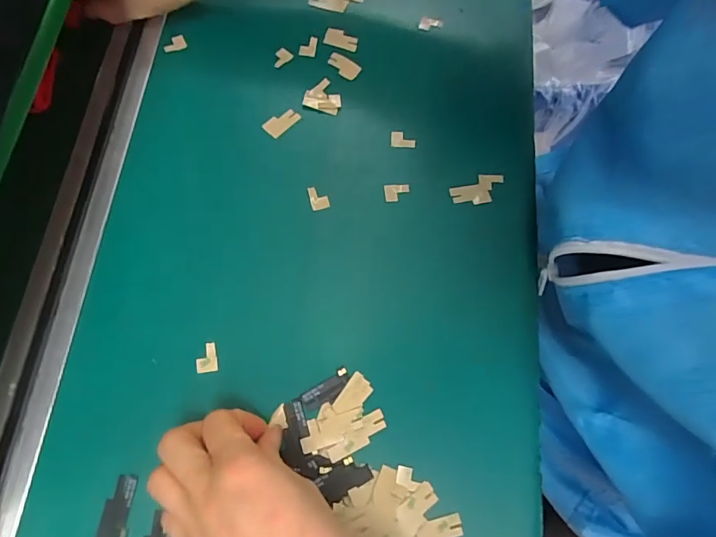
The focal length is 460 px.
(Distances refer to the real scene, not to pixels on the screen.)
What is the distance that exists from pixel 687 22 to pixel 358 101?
0.202m

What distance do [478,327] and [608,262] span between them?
0.164 meters

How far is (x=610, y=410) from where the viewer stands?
12.31 inches

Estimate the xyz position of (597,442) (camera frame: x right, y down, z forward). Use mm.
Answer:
(152, 111, 308)

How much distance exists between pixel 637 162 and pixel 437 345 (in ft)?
0.668

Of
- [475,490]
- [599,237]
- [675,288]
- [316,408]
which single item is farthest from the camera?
[475,490]

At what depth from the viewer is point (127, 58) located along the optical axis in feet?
1.206

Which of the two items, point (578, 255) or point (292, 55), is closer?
point (578, 255)

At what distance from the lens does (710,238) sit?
0.737ft

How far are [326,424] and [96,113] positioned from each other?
0.296 meters

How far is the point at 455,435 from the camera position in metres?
0.378

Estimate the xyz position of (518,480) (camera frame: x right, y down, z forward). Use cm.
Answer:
(11.6, 15.5, 34.9)

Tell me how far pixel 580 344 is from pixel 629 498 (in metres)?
0.101

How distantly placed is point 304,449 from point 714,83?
0.288 m

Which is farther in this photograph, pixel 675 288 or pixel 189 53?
pixel 189 53

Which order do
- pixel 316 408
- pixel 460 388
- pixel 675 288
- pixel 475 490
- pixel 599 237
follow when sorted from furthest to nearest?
pixel 460 388 > pixel 475 490 > pixel 316 408 > pixel 599 237 > pixel 675 288

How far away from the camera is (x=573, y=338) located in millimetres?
350

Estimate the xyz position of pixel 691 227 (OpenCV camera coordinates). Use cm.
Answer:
(15.9, -2.0, 23.4)

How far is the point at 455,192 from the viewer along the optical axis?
343 millimetres

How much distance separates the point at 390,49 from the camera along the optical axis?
1.245 ft

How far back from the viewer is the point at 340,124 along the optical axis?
35.7cm

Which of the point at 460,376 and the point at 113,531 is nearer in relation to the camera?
the point at 113,531

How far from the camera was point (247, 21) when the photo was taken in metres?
0.383
